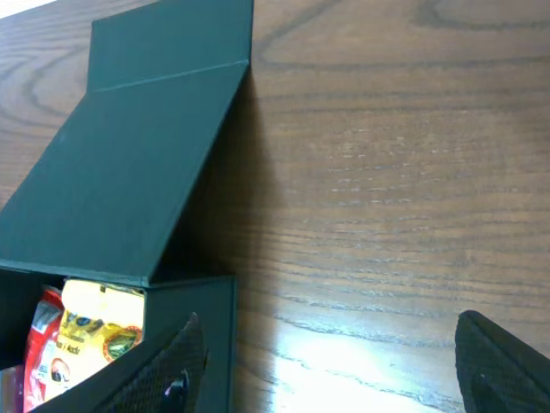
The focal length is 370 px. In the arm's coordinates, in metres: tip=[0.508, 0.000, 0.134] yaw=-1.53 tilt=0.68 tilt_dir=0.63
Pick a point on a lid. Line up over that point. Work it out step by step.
Lid: pixel (89, 216)
Going straight down, the gripper lands at: (421, 288)
Gap right in the image ~ -0.215 m
Gap up in the image ~ 0.045 m
Image right, in the arm's axes = (cos(yaw), sin(yaw)) = (cos(-1.53), sin(-1.53)) = (0.041, -0.999)
Image up, in the arm's axes = (-sin(yaw), cos(yaw)) = (0.999, 0.041)
Move = gap right * image right + gap up * image up = -0.215 * (0.041, -0.999) + 0.045 * (0.999, 0.041) = (0.036, 0.217) m
Goal = tip + move = (0.508, 0.000) + (0.036, 0.217) = (0.544, 0.217) m
Length of the move = sqrt(0.036**2 + 0.217**2) = 0.220 m
Lined up before moving (within 0.02 m)? 0.220 >= 0.02, so no
